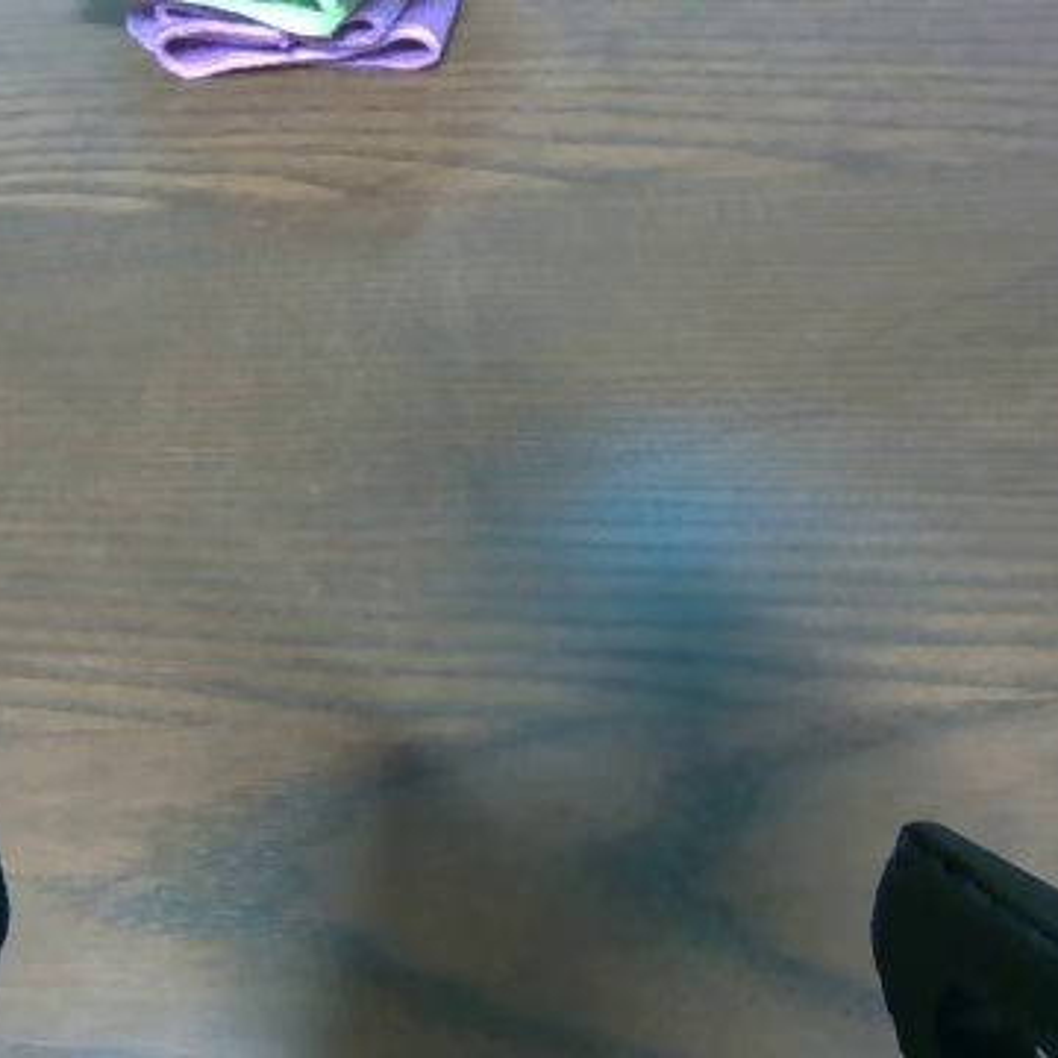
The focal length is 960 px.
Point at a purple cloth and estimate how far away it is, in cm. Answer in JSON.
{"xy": [204, 42], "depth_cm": 34.2}
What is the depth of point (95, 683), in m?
0.233
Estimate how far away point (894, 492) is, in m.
0.246
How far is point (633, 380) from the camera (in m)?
0.269
